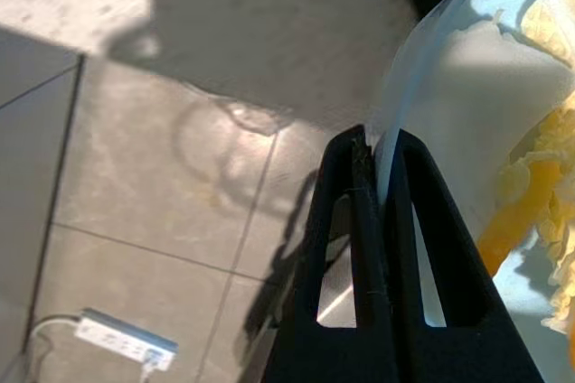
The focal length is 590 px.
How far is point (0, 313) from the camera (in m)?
0.98
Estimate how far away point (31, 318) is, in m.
1.27
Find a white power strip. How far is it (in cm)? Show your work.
Location: (100, 330)
Edge pixels: (79, 321), (172, 359)
Span in the image = √((172 − 79)² + (359 − 321)²) = 100 px
Real span ≈ 21.3 cm
Depth = focal length × real span / span in the image = 590 × 21.3 / 100 = 125.7 cm
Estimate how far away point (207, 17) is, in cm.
23.5
